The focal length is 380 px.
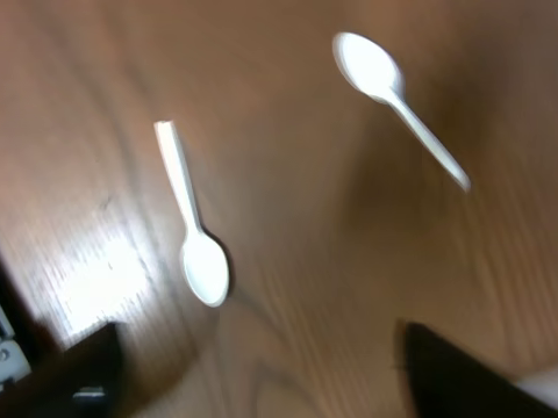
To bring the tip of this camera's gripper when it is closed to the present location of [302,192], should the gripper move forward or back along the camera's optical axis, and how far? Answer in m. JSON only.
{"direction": "forward", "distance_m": 0.253}

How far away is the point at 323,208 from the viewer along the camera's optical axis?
0.351 metres

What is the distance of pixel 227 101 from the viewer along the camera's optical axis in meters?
0.339

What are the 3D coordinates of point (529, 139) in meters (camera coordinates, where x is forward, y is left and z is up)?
(0.366, -0.237, 0.065)

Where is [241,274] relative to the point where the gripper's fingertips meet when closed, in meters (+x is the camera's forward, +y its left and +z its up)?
(0.251, 0.029, -0.027)

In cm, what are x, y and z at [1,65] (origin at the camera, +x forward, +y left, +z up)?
(32.0, 24.6, 12.8)

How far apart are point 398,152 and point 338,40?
116 mm

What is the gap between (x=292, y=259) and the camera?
350mm

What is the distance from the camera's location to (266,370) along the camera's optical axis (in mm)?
352

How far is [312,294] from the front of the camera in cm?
35.3

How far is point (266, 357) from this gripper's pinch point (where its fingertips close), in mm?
277

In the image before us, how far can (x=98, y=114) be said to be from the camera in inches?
12.97

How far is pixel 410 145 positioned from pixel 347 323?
17.6 centimetres

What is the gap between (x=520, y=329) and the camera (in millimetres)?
373

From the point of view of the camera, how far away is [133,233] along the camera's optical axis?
33.6 centimetres

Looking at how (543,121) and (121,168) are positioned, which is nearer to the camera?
(121,168)

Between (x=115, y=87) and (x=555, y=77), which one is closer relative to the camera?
(x=115, y=87)

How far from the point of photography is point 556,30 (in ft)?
1.199

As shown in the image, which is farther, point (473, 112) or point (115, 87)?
point (473, 112)

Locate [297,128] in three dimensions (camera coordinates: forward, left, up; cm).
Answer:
(34.5, -1.6, 7.3)

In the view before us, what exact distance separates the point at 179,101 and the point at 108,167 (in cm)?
8.7

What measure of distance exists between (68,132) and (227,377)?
0.877ft

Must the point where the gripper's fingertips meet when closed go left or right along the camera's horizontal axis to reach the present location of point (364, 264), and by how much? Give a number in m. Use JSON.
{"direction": "right", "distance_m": 0.085}

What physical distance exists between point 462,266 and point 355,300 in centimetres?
10.7

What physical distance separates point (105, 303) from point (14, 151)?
0.159 metres
